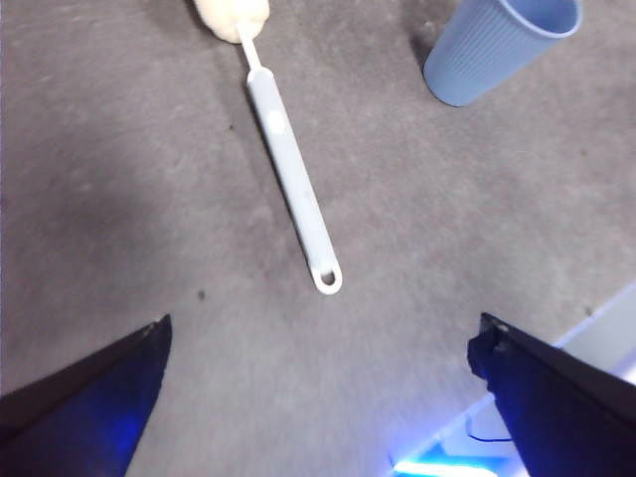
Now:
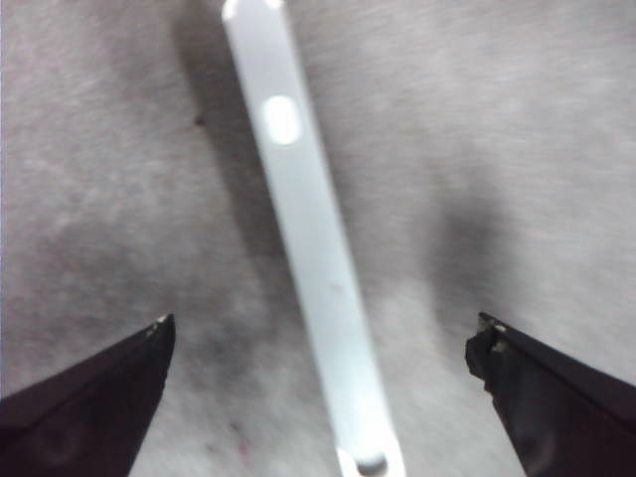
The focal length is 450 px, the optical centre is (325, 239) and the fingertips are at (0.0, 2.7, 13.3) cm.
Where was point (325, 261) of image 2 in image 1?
[300, 181]
